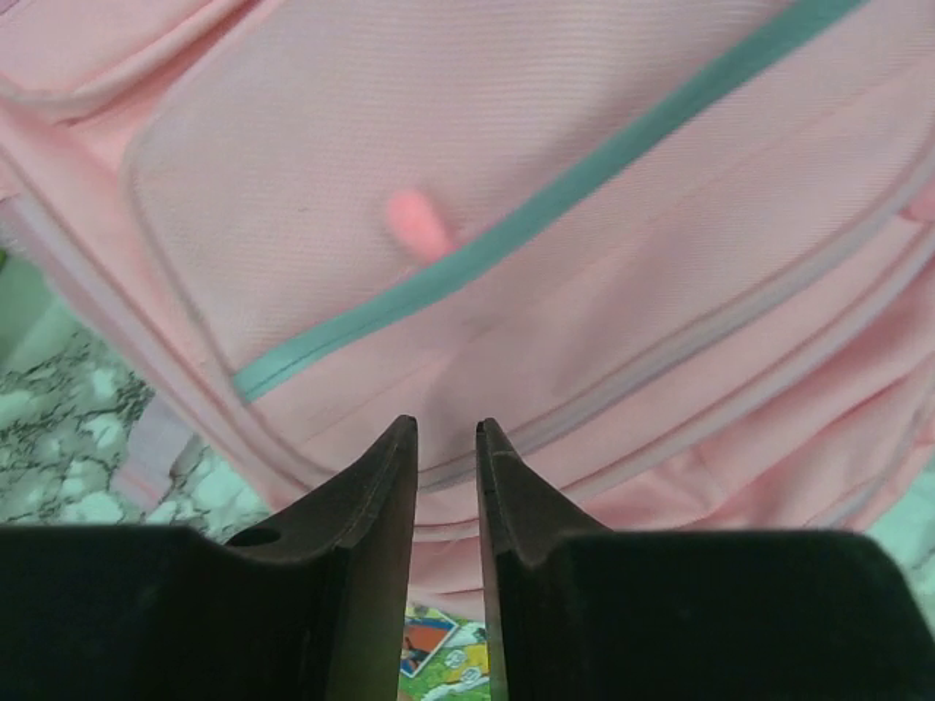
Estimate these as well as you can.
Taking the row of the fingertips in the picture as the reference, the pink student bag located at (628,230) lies above it.
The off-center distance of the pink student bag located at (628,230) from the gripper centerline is 50 millimeters right.
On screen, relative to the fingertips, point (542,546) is lower.
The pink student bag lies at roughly 159 millimeters from the camera.
